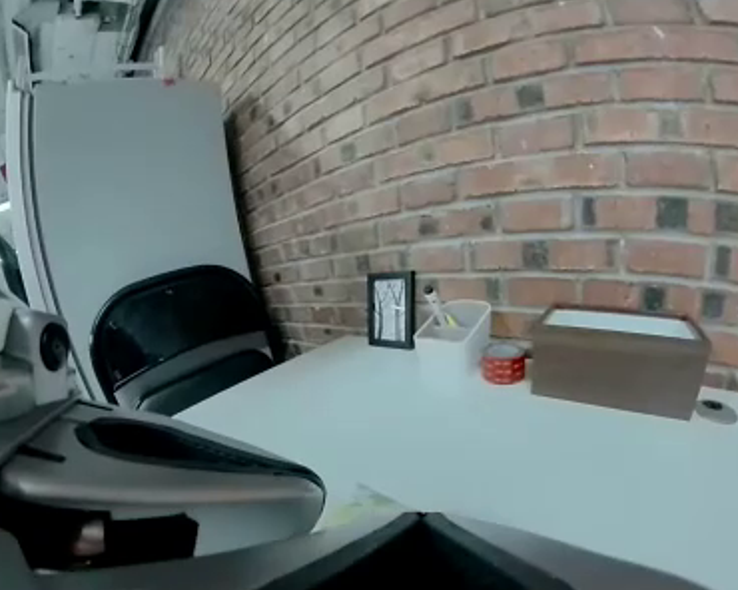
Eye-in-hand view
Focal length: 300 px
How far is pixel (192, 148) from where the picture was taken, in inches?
30.3 in
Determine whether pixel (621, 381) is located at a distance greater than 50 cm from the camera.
No
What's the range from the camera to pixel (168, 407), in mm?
638 mm
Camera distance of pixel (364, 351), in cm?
61.5 cm
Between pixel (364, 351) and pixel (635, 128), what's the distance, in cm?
58.6 cm
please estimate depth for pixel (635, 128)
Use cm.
29.1 cm
